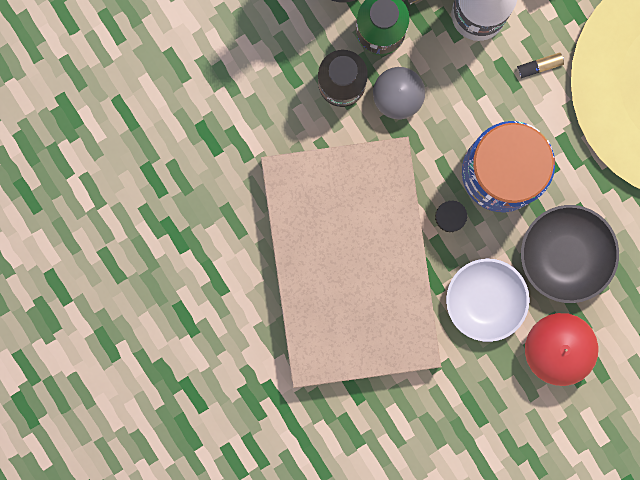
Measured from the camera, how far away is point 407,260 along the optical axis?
2252 mm

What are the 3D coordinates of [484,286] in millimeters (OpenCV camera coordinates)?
(179, 51, 2284)

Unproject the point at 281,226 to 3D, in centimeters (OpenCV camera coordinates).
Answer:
(-4.1, -1.5, 225.4)

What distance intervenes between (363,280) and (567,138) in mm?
275

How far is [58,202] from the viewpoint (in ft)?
7.518

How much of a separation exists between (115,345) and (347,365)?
0.256m

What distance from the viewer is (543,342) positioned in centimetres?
222.0

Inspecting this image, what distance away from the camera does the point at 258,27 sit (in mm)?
2298

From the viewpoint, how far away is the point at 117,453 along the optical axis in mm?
2282

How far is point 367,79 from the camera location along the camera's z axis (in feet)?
7.532

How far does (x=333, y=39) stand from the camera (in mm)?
2298

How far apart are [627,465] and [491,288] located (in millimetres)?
243

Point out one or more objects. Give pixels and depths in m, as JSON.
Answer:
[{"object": "box", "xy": [350, 262], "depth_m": 2.252}, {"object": "bowl", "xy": [487, 300], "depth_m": 2.283}]

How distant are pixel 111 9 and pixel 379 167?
1.127 ft

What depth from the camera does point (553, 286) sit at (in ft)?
7.473
